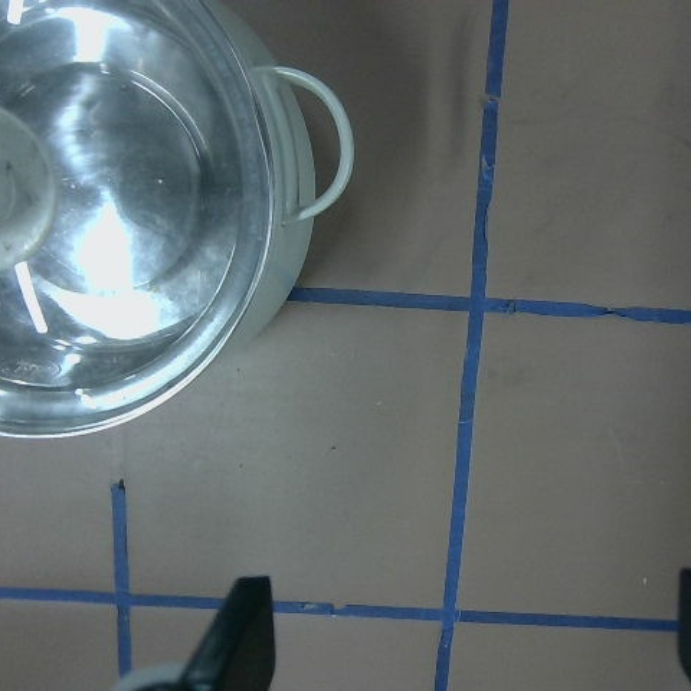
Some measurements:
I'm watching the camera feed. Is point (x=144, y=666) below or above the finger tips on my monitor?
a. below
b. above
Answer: a.
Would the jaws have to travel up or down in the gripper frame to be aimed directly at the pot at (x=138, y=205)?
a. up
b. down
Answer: a.
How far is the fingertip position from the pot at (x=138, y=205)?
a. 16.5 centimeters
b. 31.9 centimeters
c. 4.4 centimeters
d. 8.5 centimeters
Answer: b.
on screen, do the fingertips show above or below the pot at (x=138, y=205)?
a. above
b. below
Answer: b.
